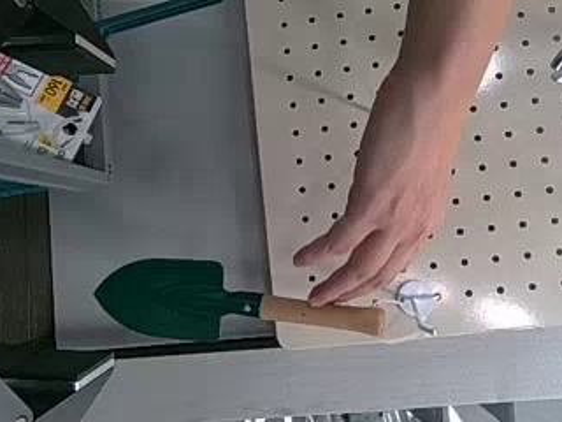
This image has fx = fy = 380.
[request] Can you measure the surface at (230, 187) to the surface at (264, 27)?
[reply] 171 millimeters
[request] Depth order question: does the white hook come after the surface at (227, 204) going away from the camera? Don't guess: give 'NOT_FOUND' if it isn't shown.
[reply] Nope
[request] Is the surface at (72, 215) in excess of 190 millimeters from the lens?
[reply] Yep
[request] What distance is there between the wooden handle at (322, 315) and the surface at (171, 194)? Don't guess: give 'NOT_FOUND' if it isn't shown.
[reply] 236 millimeters
